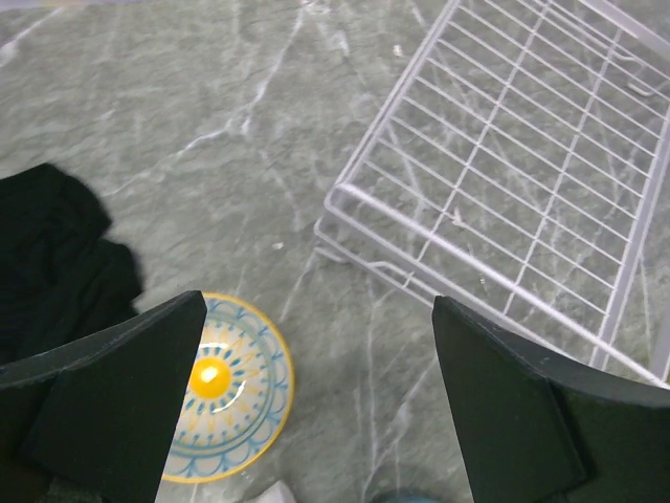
How far away from the fingertips is the patterned bowl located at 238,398?
(A) 39.2 centimetres (B) 75.4 centimetres (C) 20.3 centimetres
Answer: C
Must the end effector translate rightward to align with the black cloth located at 70,283?
(A) No (B) Yes
Answer: A
Along the approach vector, what's the offset from the TCP to the black cloth located at 70,283?
(A) 8.8 centimetres (B) 12.4 centimetres
Answer: A
